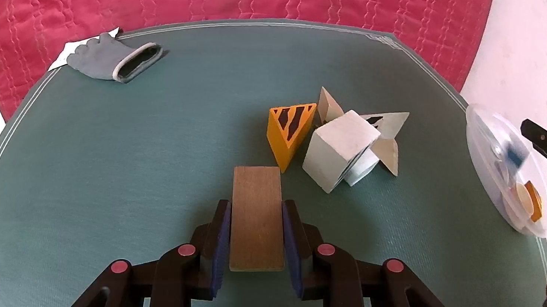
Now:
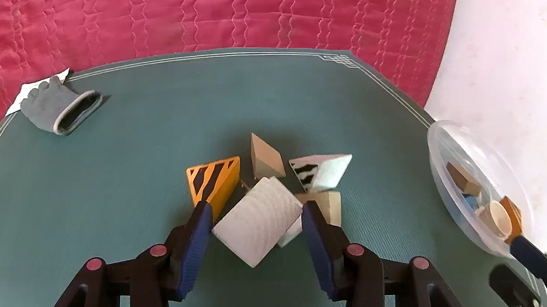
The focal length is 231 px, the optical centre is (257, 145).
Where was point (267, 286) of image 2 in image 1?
[340, 219]
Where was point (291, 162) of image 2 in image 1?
hidden
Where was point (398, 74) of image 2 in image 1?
[436, 62]
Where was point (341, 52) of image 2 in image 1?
[385, 34]
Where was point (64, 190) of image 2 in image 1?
[128, 129]
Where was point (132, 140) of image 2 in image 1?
[201, 88]
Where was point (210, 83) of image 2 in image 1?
[270, 47]
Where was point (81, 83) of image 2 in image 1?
[134, 40]
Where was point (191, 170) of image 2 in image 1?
[275, 109]
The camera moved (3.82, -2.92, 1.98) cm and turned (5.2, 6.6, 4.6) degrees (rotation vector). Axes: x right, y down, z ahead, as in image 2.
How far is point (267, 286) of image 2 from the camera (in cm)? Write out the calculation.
In image 1: (340, 219)
Lens distortion: too large to triangulate
Estimated depth ≈ 12.6 cm
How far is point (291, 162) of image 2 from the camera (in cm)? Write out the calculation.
In image 1: hidden, so can't triangulate
Estimated depth ≈ 20.3 cm
